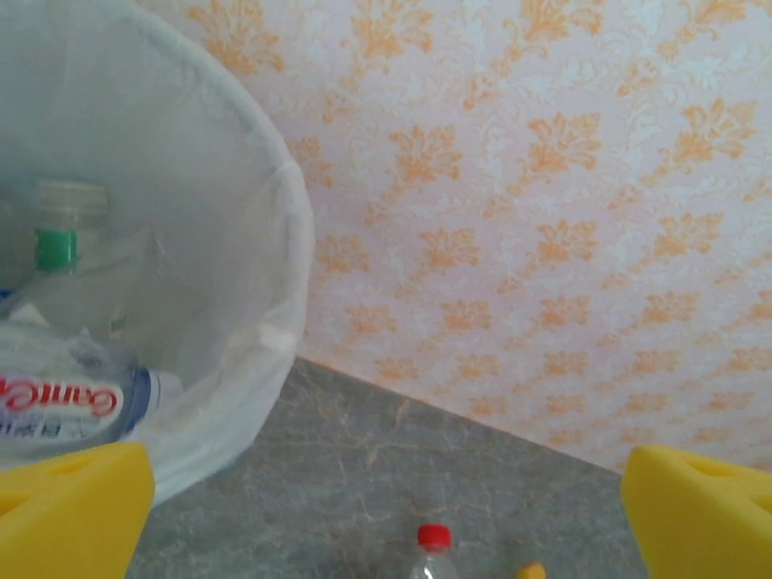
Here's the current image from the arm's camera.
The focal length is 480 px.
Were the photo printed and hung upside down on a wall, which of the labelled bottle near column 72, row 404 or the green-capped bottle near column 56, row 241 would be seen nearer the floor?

the green-capped bottle

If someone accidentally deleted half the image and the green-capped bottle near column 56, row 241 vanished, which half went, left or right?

left

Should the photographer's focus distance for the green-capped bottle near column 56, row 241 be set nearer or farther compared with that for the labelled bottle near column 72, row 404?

farther

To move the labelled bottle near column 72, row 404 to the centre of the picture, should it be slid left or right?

right

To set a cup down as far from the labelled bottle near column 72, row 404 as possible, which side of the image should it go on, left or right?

right

